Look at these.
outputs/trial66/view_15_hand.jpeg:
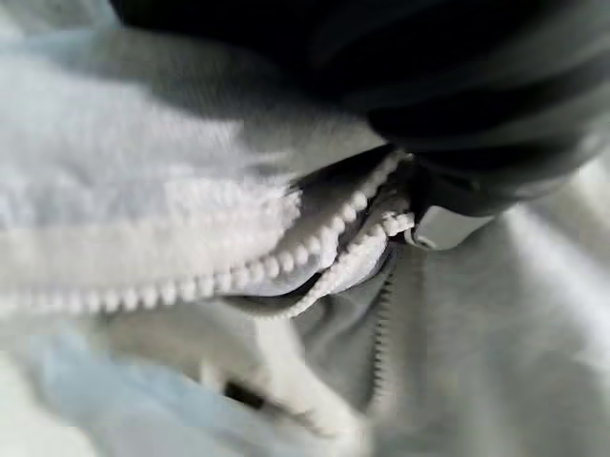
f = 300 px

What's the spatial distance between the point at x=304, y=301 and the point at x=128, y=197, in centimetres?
5.9 centimetres

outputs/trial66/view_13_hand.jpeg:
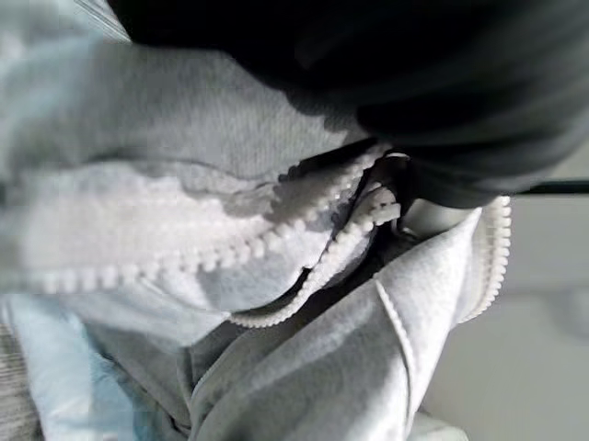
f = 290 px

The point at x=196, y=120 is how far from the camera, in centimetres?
6.6 centimetres

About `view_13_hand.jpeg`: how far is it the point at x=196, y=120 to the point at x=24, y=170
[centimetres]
4.1 centimetres

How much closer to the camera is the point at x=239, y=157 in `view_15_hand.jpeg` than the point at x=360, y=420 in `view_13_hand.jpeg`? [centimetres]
2.4 centimetres

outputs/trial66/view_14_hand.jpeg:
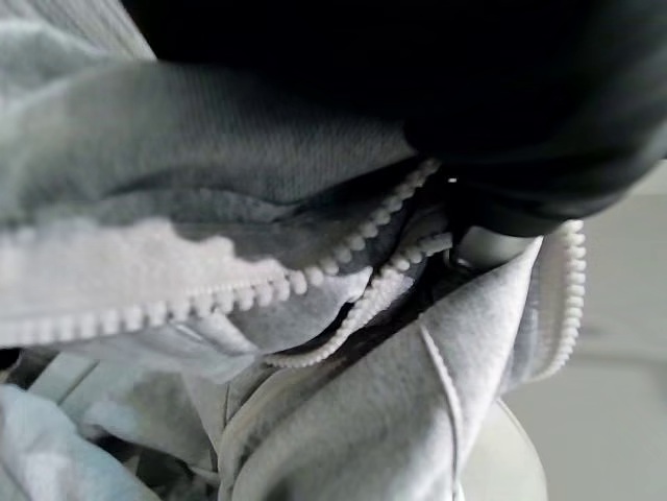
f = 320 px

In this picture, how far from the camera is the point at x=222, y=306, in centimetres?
7.0 centimetres

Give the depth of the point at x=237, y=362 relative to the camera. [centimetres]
8.7 centimetres

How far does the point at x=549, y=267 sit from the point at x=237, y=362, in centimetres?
8.8 centimetres

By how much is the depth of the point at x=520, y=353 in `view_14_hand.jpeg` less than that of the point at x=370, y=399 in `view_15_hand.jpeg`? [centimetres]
4.9 centimetres

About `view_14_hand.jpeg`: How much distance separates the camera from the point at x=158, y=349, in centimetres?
7.2 centimetres

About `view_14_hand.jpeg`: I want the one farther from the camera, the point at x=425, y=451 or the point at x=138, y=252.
the point at x=425, y=451

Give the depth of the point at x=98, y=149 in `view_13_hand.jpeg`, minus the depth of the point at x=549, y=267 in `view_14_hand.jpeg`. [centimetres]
-2.3 centimetres

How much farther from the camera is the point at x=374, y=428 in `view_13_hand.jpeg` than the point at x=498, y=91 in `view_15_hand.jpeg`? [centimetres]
4.2 centimetres

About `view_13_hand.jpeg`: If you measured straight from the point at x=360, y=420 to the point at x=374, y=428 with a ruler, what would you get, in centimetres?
0.5 centimetres

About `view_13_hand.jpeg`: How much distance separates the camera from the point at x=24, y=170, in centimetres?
6.6 centimetres

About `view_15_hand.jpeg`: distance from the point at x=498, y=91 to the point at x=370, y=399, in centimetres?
14.7 centimetres

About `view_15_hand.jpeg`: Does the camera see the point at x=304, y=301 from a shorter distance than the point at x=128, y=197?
no

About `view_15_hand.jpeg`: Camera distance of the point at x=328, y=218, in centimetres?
7.9 centimetres

